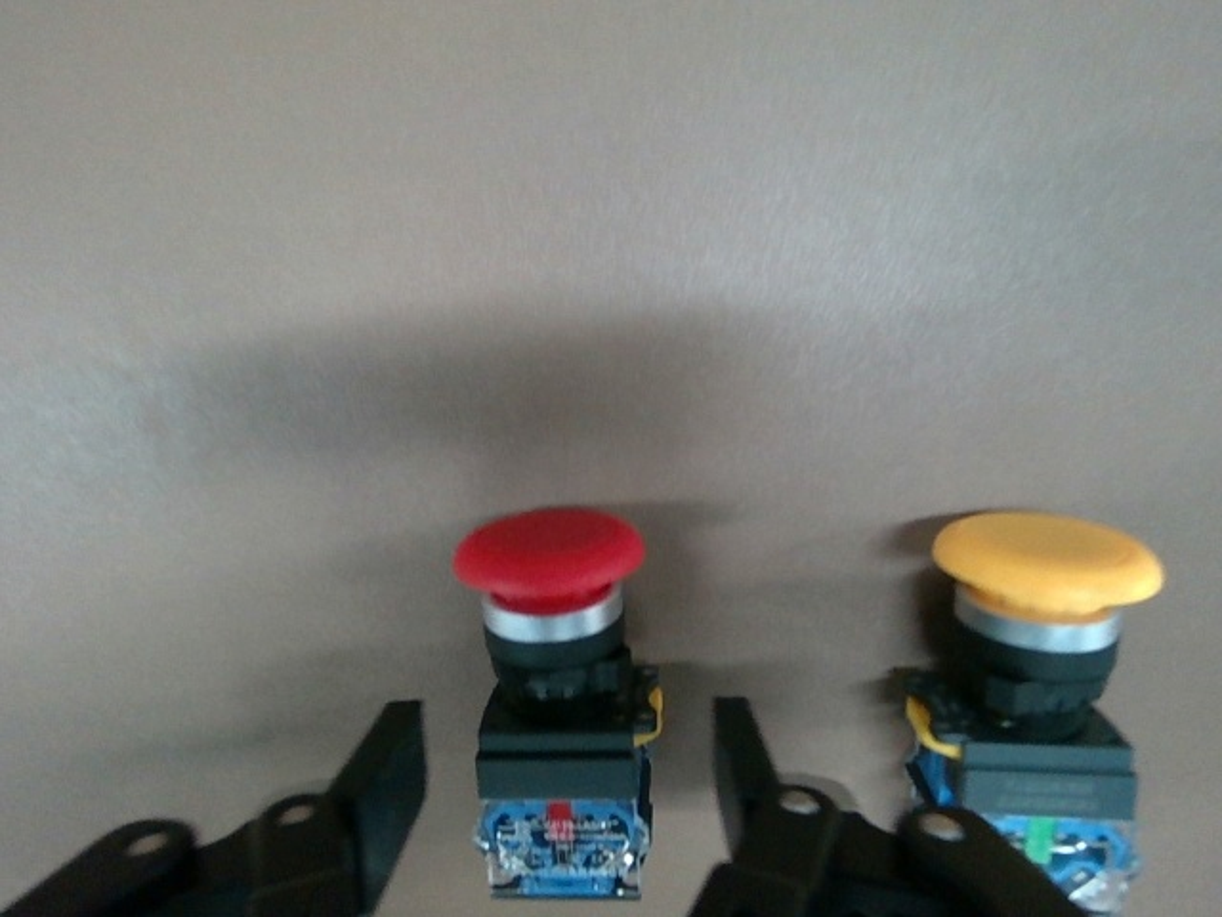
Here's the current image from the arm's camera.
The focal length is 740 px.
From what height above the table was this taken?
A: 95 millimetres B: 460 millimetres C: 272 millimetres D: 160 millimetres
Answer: D: 160 millimetres
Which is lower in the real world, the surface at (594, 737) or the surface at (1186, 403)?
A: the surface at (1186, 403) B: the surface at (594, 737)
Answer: A: the surface at (1186, 403)
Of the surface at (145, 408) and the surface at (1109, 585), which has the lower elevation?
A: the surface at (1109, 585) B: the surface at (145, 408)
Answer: B: the surface at (145, 408)
